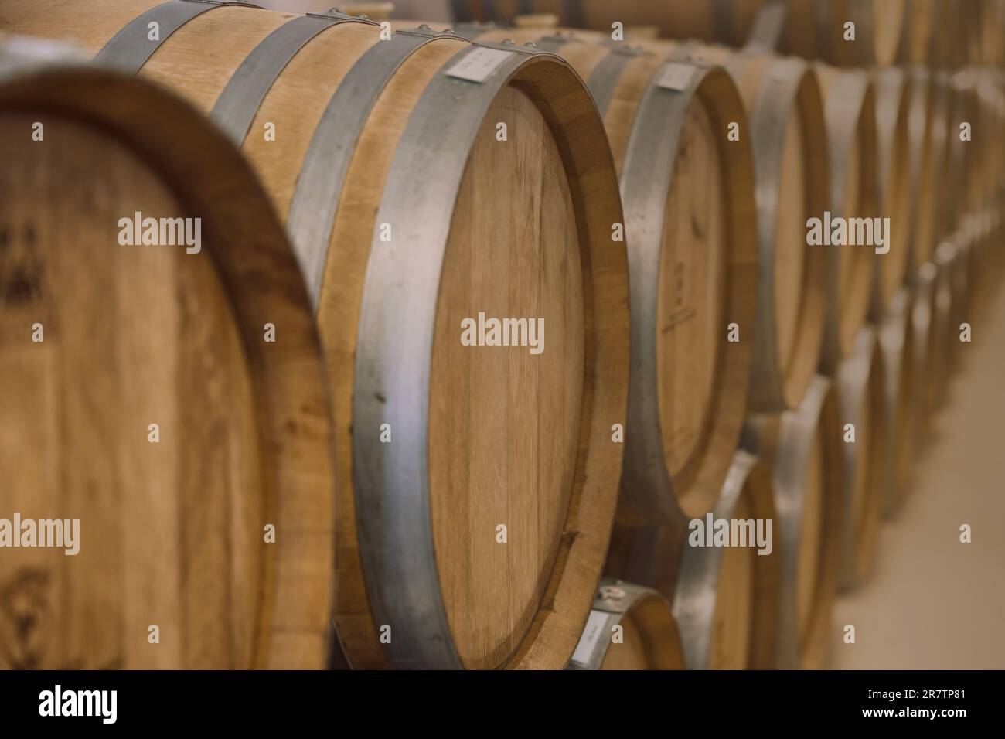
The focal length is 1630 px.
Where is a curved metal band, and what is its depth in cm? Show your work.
Position in the image: (408, 361)
Edges: (388, 658), (463, 49)
Apparent size = sqrt((463 - 388)^2 + (658 - 49)^2) = 614 px
Physical size: about 53.8 cm
Depth = focal length * physical size / apparent size = 1630 * 53.8 / 614 = 142.8 cm
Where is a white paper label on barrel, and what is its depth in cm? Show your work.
Position in the image: (479, 64)
Edges: (449, 74), (513, 51)
Apparent size = sqrt((513 - 449)^2 + (74 - 51)^2) = 68 px
Physical size: about 6.5 cm
Depth = focal length * physical size / apparent size = 1630 * 6.5 / 68 = 155.8 cm
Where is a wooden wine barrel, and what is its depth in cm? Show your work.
Position in the image: (677, 266)
Edges: (653, 52), (702, 511)
Apparent size = sqrt((702 - 653)^2 + (511 - 52)^2) = 462 px
Physical size: about 61.9 cm
Depth = focal length * physical size / apparent size = 1630 * 61.9 / 462 = 218.4 cm
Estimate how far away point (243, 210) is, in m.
1.230
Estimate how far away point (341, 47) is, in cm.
159.2
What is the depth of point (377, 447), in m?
1.407
